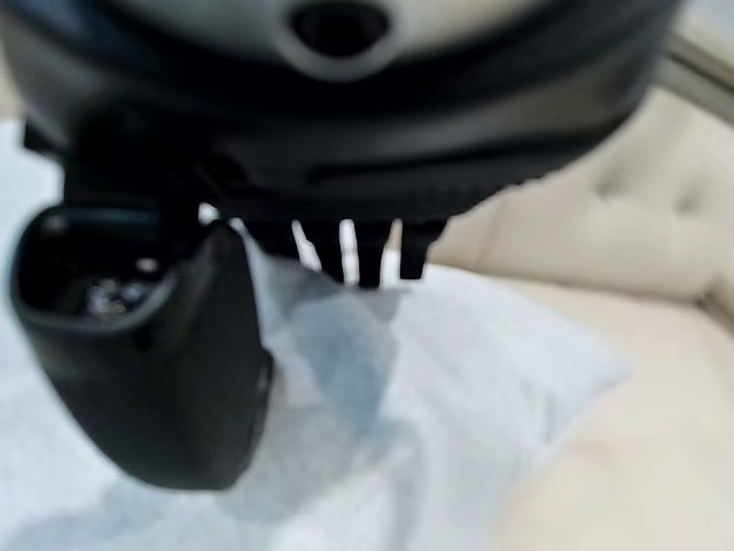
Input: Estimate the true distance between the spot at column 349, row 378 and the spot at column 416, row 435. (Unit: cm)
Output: 4.2 centimeters.
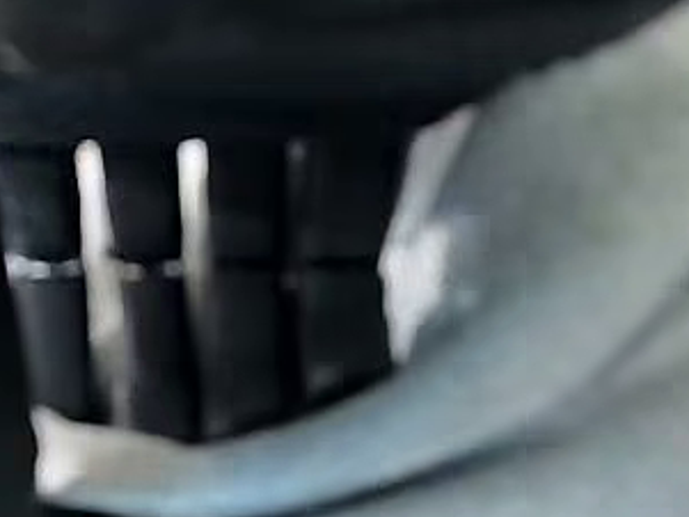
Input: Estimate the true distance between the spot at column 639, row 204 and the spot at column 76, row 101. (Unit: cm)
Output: 6.9 centimeters.
